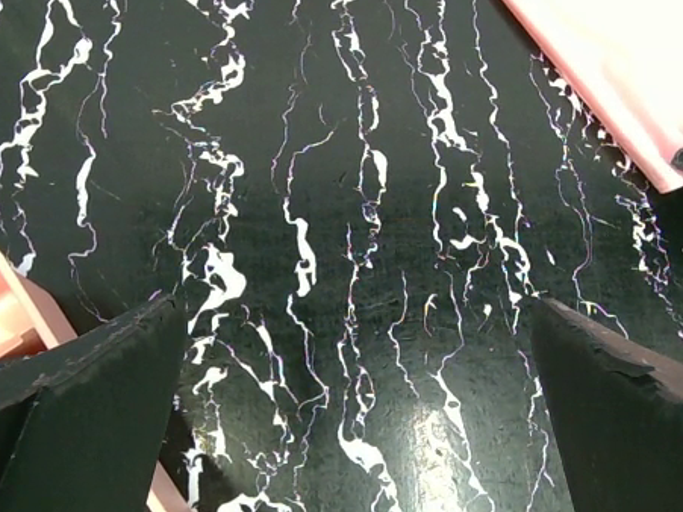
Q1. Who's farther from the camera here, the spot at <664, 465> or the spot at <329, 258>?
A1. The spot at <329, 258>.

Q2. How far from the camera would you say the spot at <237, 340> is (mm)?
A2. About 374 mm.

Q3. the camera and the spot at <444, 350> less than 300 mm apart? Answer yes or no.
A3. No.

